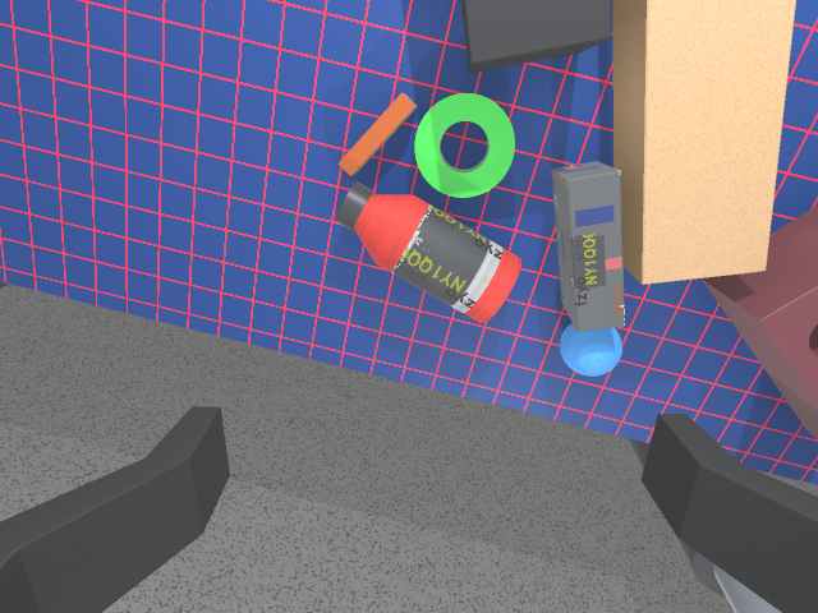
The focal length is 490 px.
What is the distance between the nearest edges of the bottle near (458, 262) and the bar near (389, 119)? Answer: 0.5 cm.
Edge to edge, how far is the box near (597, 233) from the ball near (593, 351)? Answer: 0.8 cm.
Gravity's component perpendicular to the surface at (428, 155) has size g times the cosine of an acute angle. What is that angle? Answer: 0°.
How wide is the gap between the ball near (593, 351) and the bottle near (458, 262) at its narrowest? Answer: 6.0 cm.
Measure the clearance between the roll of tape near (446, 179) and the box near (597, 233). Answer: 2.9 cm.
